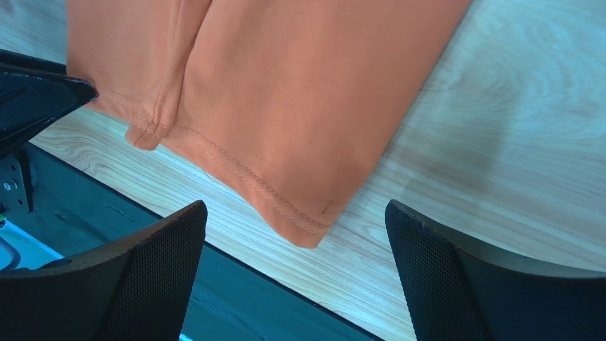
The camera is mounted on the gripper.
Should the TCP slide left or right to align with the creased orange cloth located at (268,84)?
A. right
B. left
B. left
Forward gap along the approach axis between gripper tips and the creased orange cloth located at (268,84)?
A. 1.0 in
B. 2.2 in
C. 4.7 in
B. 2.2 in
